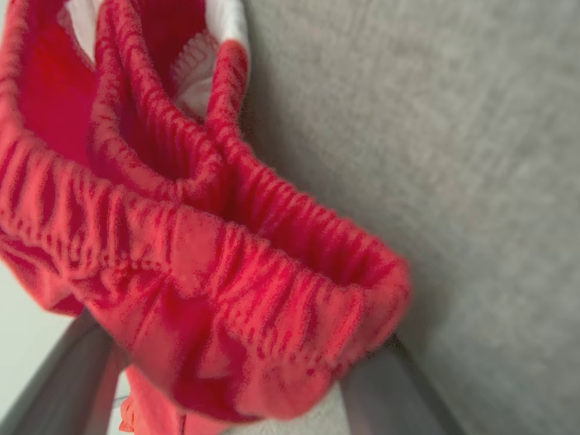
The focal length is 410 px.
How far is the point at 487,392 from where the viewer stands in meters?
0.069

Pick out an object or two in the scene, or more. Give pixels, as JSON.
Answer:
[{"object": "gathered waistband", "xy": [180, 248]}]

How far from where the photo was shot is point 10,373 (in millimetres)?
1001

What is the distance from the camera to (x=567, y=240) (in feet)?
0.182

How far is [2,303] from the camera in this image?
829 millimetres
